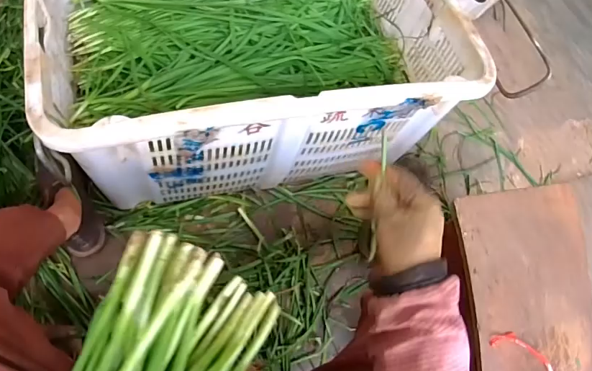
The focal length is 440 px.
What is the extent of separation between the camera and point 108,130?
0.465 meters

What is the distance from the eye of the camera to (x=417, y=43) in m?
0.810

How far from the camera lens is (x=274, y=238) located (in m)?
0.851

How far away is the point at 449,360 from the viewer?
324 millimetres

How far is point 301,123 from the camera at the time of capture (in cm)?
60.3

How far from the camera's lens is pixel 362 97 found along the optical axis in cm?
57.9

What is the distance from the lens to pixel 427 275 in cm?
33.7

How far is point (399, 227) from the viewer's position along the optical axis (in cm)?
36.2
